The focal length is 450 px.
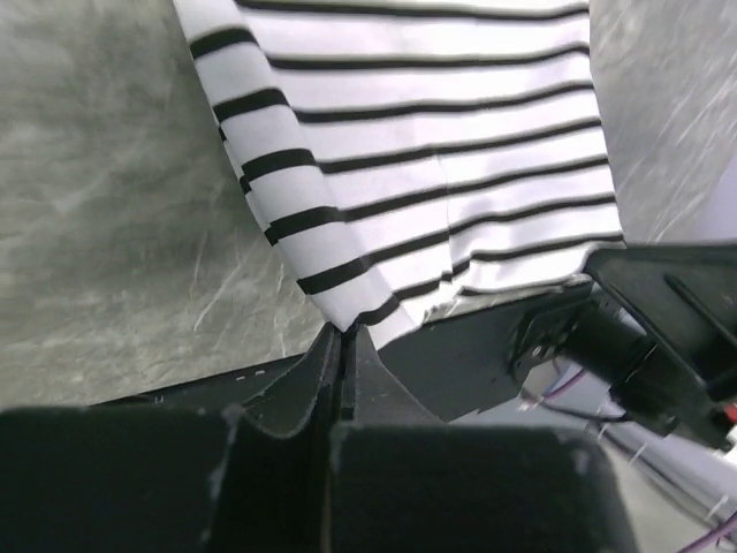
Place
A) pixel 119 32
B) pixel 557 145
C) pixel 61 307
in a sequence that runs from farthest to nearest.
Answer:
pixel 557 145 → pixel 61 307 → pixel 119 32

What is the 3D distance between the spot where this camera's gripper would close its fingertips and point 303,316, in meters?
0.100

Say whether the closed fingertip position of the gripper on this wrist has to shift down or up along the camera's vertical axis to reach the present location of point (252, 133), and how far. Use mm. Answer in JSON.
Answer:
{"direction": "up", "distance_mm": 68}

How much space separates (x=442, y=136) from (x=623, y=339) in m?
0.315

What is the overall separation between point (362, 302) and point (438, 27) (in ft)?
0.421

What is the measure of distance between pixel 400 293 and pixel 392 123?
0.073 m

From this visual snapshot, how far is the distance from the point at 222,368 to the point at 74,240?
0.314 feet

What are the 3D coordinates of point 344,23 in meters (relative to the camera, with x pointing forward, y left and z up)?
(0.175, 0.009, 0.100)

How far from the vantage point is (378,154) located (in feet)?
0.625

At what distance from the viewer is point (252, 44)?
15.4 centimetres

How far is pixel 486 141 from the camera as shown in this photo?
222 mm

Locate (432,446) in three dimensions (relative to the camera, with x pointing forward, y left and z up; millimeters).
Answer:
(32, -5, -12)

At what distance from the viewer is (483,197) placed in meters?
0.219

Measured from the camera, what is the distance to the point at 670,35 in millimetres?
331

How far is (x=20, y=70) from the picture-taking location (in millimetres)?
131

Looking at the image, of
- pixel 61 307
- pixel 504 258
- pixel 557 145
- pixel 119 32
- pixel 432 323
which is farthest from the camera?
pixel 432 323

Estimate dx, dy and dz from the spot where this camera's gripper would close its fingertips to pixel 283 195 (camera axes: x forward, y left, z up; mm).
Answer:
(7, 23, 47)

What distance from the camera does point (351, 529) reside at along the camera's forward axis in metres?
0.028

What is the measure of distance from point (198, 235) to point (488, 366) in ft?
0.969

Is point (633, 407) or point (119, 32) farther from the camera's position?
point (633, 407)

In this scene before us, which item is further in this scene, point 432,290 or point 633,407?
point 633,407

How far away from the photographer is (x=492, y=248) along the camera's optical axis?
0.711 feet

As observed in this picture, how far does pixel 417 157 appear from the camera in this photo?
0.658 feet

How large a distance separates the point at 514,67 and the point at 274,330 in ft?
0.597

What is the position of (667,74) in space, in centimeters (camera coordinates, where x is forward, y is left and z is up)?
(35.4, -23.8, 16.3)

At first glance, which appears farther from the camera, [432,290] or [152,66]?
[432,290]

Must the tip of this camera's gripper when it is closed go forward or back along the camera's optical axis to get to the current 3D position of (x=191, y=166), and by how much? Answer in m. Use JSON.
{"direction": "forward", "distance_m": 0.024}
